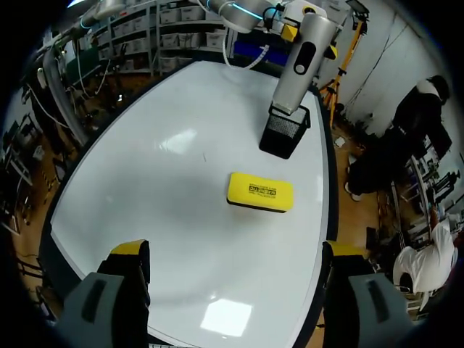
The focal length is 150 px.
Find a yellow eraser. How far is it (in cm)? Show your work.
Position in the image: (250, 191)
Edges: (228, 186), (293, 199)
Span in pixels = √((293 - 228)² + (199 - 186)²) = 66 px
True span ≈ 11.1 cm
Depth = focal length · true span / span in pixels = 150 · 11.1 / 66 = 25.2 cm
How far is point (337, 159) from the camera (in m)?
1.505
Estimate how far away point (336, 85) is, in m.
1.309
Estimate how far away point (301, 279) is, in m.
0.199
